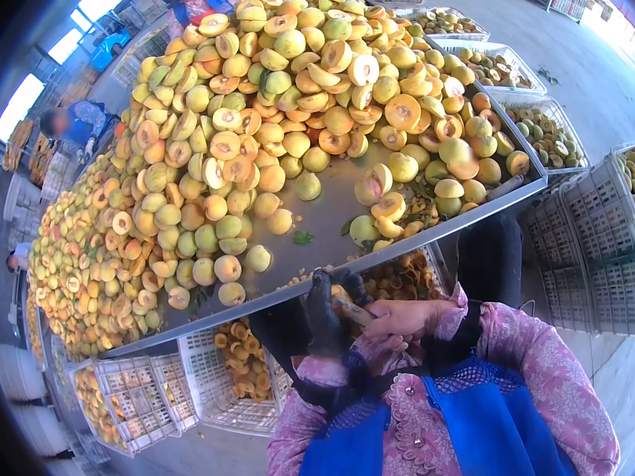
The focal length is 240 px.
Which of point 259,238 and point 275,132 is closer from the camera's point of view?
point 275,132

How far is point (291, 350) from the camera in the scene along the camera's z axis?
1.541ft

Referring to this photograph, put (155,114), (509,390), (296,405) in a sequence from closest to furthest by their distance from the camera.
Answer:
1. (509,390)
2. (296,405)
3. (155,114)

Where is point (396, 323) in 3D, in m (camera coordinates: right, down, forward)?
(0.103, 0.115, 0.299)

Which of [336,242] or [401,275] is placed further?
[401,275]

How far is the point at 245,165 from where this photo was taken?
45.1 centimetres

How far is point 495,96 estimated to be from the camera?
596 millimetres

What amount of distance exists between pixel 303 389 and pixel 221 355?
2.204 feet

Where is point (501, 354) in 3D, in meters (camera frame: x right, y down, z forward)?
(0.250, 0.162, 0.236)

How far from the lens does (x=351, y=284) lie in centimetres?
37.6

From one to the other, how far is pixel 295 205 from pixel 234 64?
34.6cm

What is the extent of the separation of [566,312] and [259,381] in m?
1.191

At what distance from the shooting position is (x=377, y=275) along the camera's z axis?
63.2 cm

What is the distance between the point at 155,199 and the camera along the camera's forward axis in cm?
47.4

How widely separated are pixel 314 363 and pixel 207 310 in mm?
320

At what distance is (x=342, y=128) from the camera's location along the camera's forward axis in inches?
18.27

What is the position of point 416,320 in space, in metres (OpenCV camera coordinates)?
(0.133, 0.113, 0.299)

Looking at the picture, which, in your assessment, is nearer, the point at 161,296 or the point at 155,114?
the point at 155,114

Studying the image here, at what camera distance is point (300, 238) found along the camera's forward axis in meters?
0.494

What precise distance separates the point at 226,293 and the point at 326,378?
10.22 inches

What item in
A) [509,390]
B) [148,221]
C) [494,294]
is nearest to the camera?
[509,390]

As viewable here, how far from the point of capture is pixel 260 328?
1.611ft

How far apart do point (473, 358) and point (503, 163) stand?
0.422 metres
